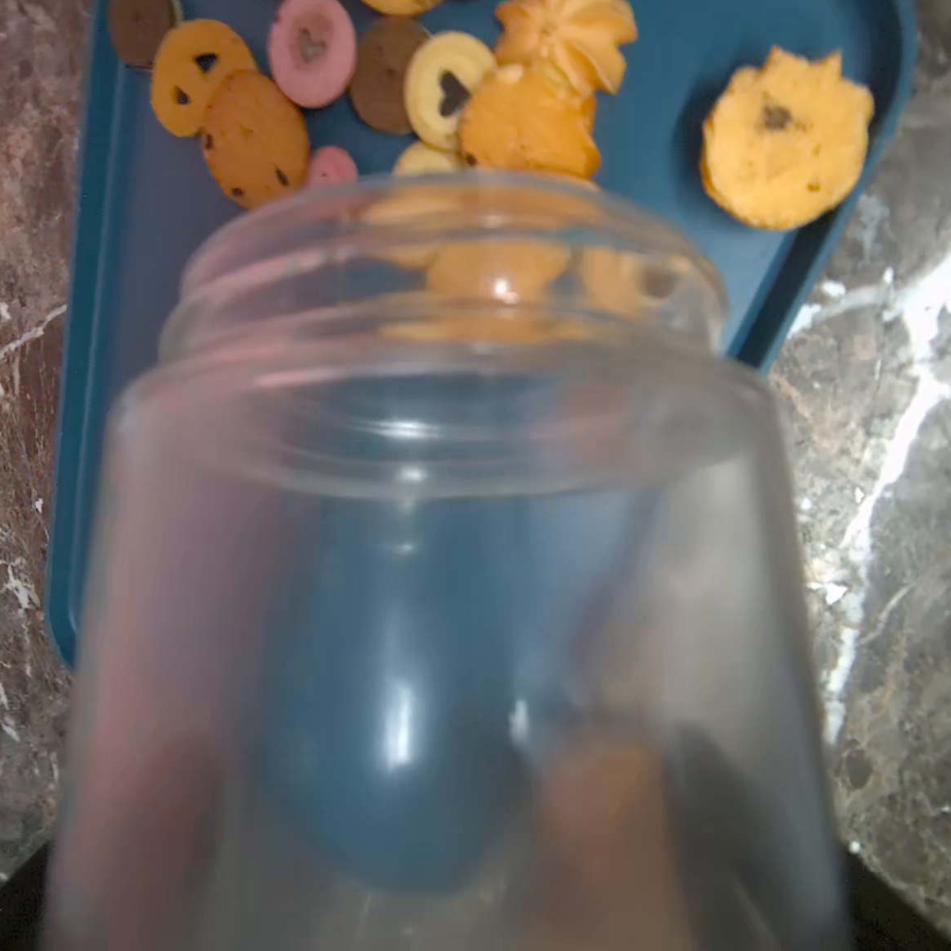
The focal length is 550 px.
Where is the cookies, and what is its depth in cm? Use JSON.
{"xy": [252, 137], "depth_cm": 19.4}
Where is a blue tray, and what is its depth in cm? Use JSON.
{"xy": [115, 349], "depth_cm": 26.1}
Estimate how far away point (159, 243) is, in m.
0.24
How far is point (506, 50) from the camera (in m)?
0.17
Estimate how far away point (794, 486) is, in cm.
18.0
